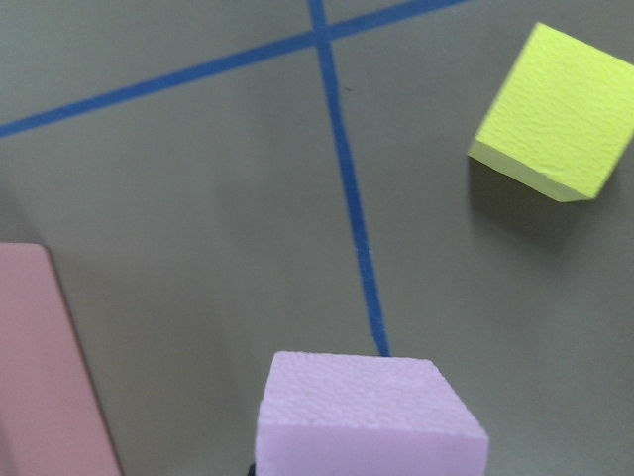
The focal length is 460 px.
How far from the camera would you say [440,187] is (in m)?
0.304

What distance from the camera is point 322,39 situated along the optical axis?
0.318 m

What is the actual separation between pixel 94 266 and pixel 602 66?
14.74 inches

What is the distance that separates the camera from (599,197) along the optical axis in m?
0.278

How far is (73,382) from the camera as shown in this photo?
1.166ft

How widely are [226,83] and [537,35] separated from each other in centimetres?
21.0

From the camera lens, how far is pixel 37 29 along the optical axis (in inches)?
14.94

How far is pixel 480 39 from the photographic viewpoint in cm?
29.2

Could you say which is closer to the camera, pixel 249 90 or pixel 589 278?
pixel 589 278

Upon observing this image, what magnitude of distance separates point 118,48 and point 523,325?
0.362 meters

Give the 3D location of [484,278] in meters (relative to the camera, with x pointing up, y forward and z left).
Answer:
(-0.027, 0.299, -0.110)

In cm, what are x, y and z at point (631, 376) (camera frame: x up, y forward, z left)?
(-8.6, 28.0, -19.4)

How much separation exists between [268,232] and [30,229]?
0.220 meters

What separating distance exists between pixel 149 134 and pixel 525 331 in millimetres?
308

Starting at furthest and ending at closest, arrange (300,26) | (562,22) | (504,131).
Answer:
(300,26) → (562,22) → (504,131)

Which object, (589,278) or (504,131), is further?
(589,278)

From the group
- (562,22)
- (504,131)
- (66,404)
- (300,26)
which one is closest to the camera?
(504,131)

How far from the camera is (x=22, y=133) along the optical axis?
1.275ft

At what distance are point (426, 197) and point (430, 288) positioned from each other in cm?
6.1

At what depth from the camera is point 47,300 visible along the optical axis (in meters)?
0.350

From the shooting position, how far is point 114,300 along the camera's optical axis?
37.3 cm

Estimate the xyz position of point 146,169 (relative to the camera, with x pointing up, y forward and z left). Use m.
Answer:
(0.053, 0.361, 0.135)

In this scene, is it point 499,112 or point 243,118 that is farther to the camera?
point 243,118
